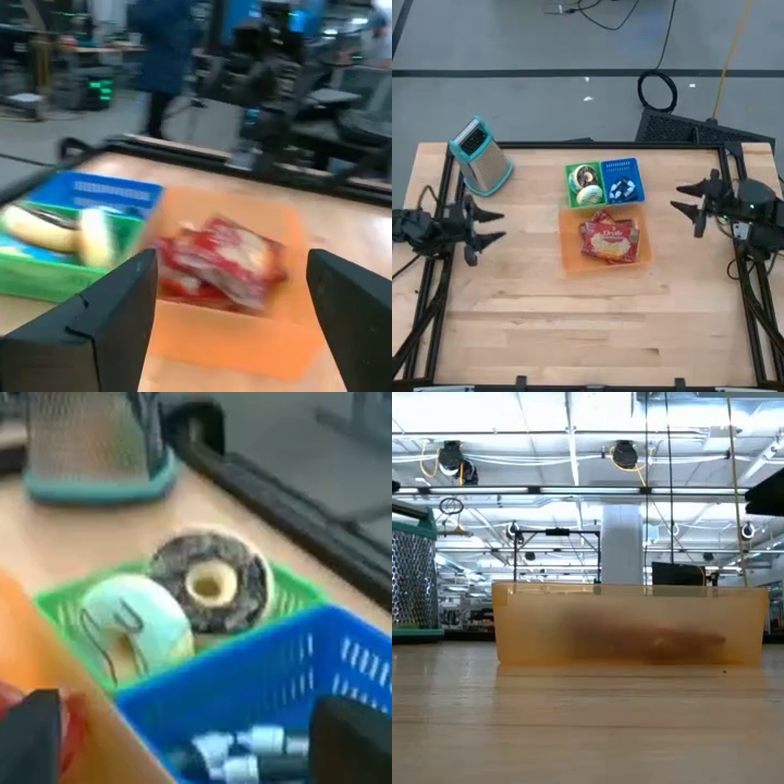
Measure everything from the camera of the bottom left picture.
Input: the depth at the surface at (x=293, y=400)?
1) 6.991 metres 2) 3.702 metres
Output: 2
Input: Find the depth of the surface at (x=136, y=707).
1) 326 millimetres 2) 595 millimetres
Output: 1
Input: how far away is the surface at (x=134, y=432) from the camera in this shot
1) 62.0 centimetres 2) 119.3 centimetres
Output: 1
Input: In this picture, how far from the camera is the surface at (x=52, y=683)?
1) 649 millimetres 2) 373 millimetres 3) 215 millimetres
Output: 2
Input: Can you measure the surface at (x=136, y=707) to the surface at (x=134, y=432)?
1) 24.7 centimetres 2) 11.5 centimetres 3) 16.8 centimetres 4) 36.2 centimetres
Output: 4
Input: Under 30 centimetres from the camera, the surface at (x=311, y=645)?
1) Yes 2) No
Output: 2
